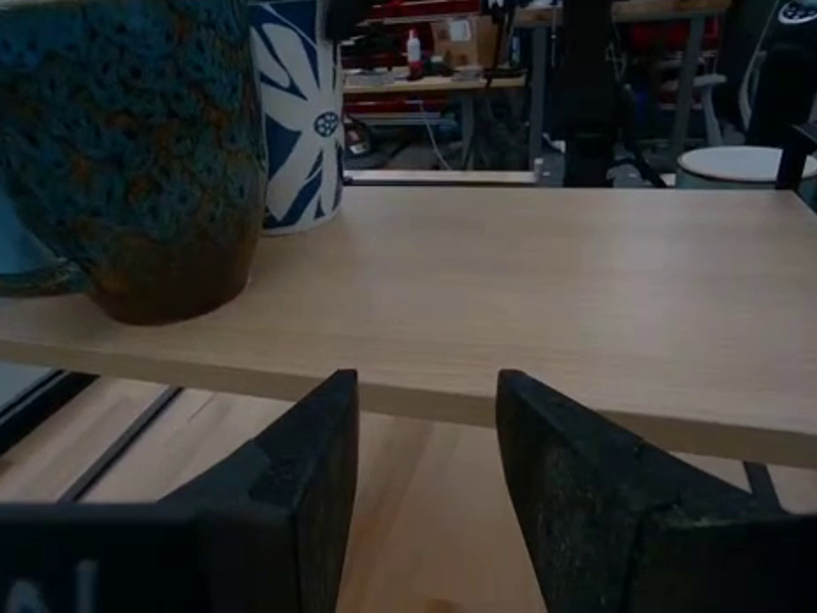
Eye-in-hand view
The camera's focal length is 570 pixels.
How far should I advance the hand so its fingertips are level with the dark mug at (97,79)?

about 7.8cm

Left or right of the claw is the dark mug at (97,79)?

left

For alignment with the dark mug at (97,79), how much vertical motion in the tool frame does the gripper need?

6.0cm up

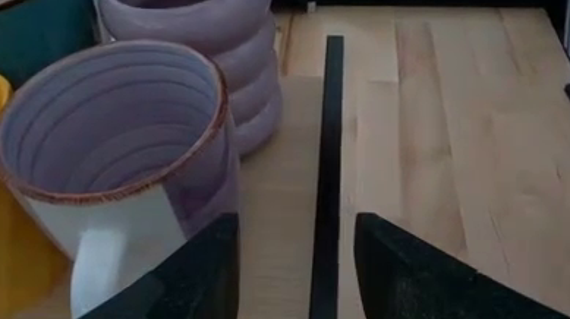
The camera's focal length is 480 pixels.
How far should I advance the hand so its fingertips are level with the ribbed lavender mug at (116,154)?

about 11.6cm

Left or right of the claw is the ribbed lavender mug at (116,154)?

left

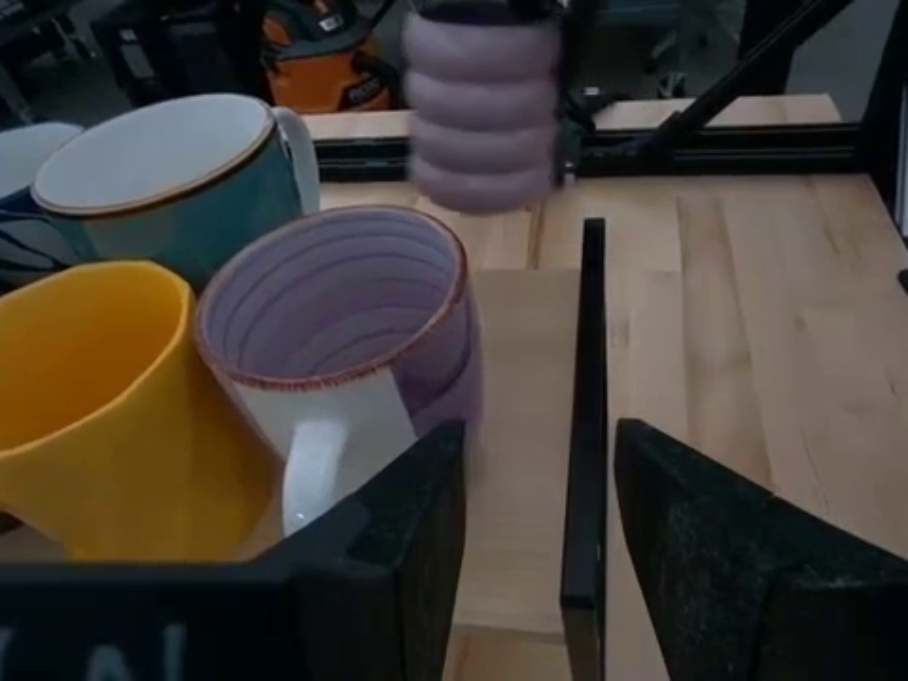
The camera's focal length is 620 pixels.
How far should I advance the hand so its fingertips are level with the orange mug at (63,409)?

about 10.8cm

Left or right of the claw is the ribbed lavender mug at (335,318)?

left

